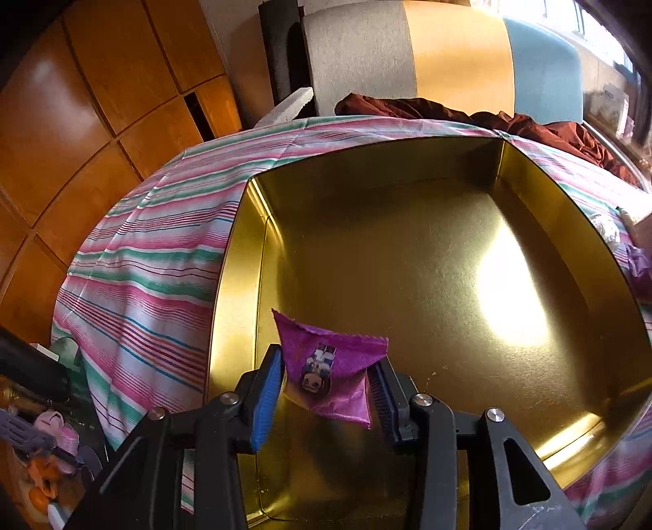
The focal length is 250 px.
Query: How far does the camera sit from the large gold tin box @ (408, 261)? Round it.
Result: ~7 in.
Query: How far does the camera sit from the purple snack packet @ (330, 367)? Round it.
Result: ~4 in.
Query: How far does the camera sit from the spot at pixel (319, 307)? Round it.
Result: ~7 in.
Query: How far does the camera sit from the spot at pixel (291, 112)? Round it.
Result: ~23 in.
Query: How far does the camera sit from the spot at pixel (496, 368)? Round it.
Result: ~5 in.
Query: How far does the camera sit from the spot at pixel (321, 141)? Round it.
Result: ~13 in.
